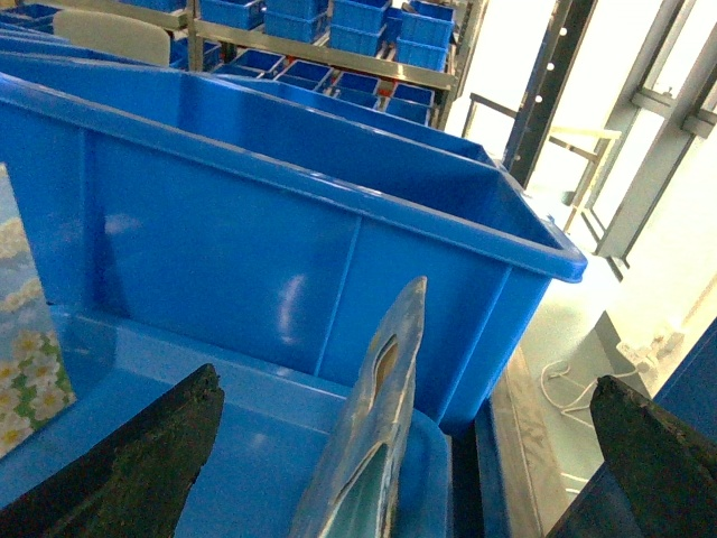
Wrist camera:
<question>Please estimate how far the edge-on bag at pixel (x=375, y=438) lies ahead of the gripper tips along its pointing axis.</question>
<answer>0.5 inches.</answer>
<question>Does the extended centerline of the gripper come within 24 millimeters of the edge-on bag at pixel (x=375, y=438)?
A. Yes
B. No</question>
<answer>B</answer>
